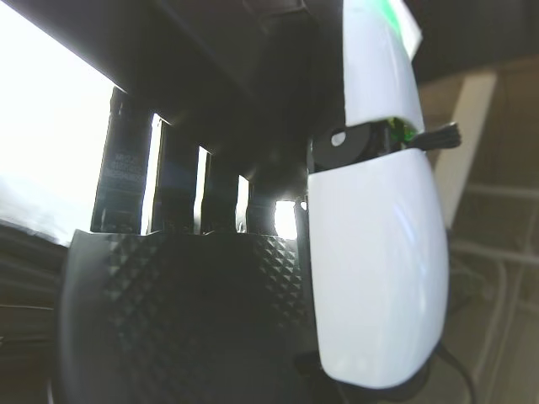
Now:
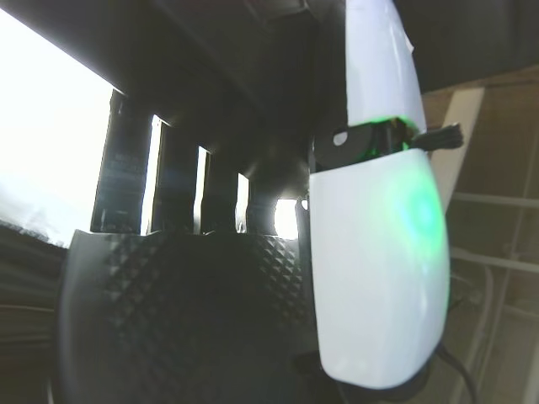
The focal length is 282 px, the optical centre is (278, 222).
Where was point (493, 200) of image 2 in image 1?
[506, 193]
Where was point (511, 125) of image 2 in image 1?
[526, 115]
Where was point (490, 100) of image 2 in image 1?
[503, 89]
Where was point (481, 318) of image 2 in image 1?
[494, 314]
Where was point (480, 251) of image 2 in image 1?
[493, 245]
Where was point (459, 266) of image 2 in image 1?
[471, 261]
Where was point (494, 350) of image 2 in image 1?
[508, 346]
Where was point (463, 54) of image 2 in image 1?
[474, 41]
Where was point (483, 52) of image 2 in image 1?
[496, 38]
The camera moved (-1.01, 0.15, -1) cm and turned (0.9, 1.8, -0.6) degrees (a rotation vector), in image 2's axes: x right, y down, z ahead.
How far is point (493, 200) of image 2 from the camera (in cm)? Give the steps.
Match in image 1: (506, 193)
Lens distortion: too large to triangulate
Estimated depth: about 193.4 cm
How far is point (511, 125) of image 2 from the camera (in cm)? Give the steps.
Match in image 1: (526, 115)
Lens distortion: too large to triangulate
Estimated depth: about 198.0 cm
